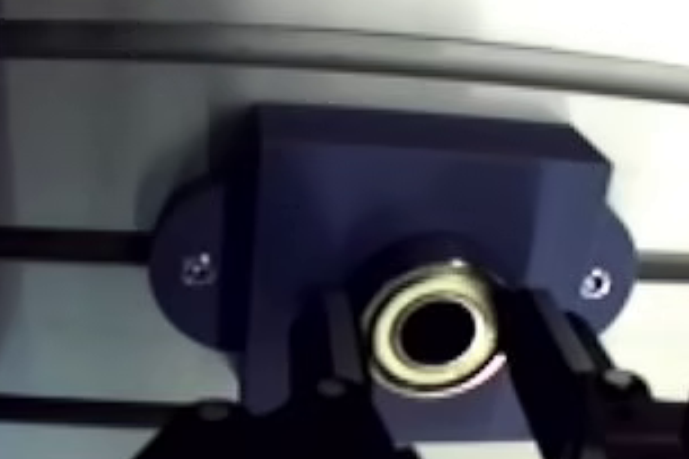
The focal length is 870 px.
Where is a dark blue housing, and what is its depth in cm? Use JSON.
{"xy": [413, 187], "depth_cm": 17.2}
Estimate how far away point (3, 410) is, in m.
0.224
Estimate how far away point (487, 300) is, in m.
0.175
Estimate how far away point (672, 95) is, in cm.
19.7
